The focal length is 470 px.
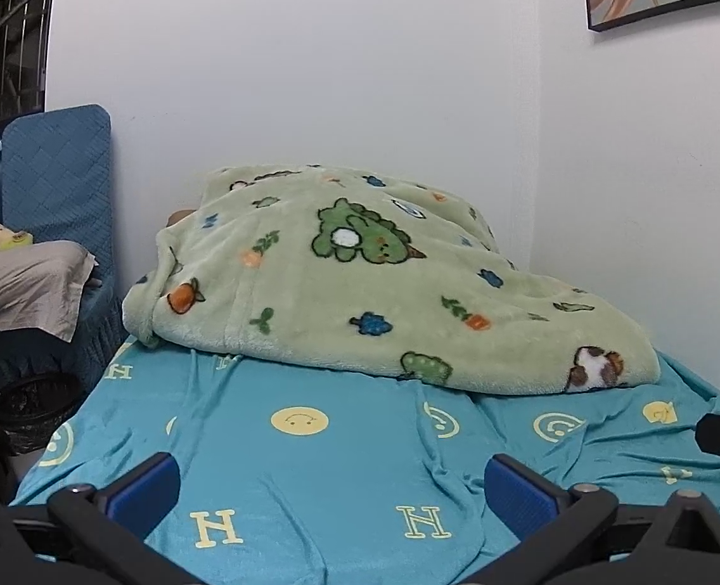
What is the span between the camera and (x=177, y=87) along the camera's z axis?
113.1cm

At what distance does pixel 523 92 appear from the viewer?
1276 mm

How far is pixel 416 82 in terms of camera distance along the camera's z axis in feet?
4.038

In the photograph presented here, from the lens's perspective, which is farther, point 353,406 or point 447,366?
point 447,366

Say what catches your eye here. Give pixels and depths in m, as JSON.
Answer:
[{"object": "teal smiley-print bed sheet", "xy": [296, 483], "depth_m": 0.418}]

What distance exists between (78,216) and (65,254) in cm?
28.8

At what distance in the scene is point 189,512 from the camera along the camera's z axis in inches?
14.24

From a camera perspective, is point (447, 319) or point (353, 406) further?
point (447, 319)

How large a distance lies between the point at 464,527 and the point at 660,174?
0.860m

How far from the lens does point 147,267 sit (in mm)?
1234

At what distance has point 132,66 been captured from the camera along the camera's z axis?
109.0 centimetres

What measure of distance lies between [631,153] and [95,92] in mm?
1378

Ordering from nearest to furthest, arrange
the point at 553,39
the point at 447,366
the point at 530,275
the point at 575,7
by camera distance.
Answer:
the point at 447,366 → the point at 530,275 → the point at 575,7 → the point at 553,39

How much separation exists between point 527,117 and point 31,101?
1503 millimetres

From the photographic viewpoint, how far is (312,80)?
46.79 inches

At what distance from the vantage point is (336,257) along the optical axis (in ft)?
2.471

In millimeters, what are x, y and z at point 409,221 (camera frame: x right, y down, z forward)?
(91, -133, 870)

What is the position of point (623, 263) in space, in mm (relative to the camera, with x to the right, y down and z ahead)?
(613, -83, 974)
